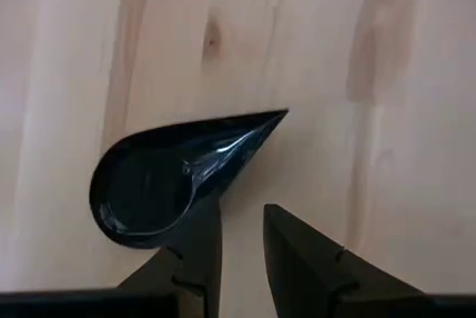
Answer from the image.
For this frame, decide whether the end effector is aligned with the dark teardrop-shaped mini plate at (171, 179) to within 10 mm. True or false?
False.

How much approach distance remains between the fingertips and the dark teardrop-shaped mini plate at (171, 179)?
Approx. 38 mm.

